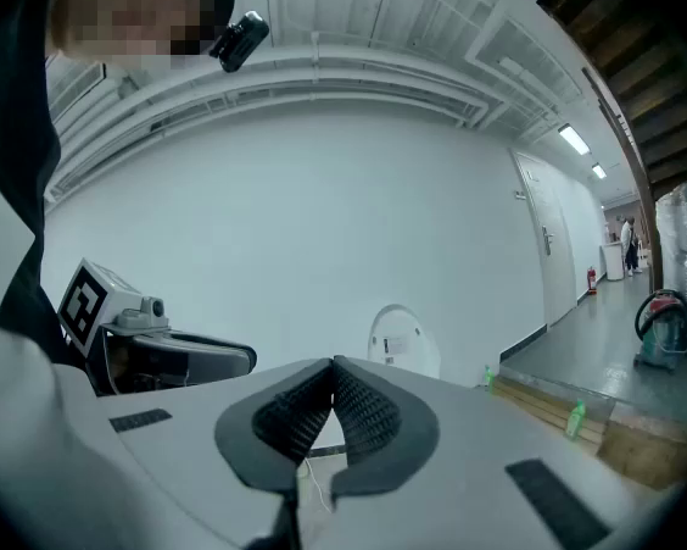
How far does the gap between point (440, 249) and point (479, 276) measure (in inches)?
17.95

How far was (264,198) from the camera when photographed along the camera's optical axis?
3.526 ft

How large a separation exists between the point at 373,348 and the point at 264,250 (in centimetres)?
86.4

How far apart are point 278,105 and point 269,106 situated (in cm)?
7.4

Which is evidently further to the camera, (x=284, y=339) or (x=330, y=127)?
(x=330, y=127)

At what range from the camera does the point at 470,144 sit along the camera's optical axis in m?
1.521

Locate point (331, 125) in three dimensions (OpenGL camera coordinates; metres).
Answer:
(-0.080, 1.204, -1.218)

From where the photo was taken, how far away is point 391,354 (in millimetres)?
1030

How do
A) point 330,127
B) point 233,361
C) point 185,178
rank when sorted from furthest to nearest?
point 330,127, point 185,178, point 233,361

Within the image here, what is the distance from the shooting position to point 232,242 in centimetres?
101.5

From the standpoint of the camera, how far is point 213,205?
1008 millimetres

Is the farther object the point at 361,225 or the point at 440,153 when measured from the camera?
the point at 440,153

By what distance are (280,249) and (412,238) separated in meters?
0.884

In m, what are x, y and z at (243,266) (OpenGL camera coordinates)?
(-0.605, 0.048, -1.018)

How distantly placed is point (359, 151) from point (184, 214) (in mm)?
1352

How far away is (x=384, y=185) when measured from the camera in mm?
1239

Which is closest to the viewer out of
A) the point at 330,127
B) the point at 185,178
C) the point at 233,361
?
the point at 233,361

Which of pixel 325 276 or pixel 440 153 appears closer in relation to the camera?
pixel 325 276

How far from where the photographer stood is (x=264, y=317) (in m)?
1.016

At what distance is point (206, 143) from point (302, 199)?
96.5 centimetres

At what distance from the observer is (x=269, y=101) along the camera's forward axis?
100.9cm

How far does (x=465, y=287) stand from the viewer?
4.263 feet

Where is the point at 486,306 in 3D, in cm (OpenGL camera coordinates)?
(120.2, -27.5, -133.5)
